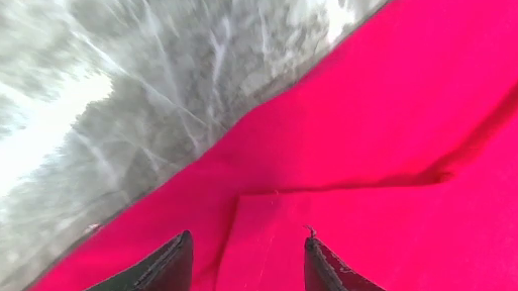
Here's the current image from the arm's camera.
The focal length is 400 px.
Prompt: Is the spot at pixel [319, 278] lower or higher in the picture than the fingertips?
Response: lower

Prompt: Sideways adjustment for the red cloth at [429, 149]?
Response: right: 9.2 cm

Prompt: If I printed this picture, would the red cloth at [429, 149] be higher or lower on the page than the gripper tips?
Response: higher

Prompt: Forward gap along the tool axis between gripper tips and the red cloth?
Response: approximately 7.2 cm

